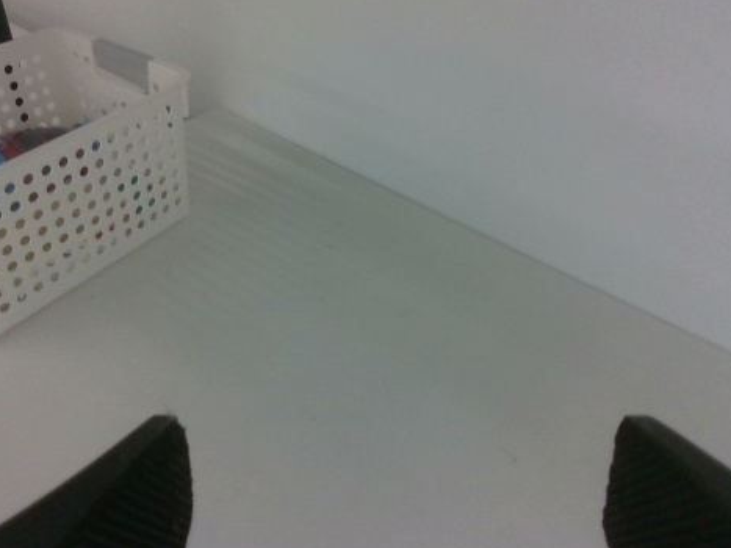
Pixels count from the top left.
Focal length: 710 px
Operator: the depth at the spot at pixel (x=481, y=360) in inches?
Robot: 22.2
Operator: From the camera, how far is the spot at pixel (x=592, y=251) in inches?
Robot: 24.3
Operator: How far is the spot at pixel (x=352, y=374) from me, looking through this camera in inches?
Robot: 21.6
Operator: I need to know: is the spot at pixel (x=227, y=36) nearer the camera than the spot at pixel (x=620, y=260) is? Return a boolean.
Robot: false
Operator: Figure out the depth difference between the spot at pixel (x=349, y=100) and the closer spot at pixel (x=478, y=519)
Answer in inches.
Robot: 10.4
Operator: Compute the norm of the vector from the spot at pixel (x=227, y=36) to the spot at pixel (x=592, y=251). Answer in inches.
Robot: 18.3
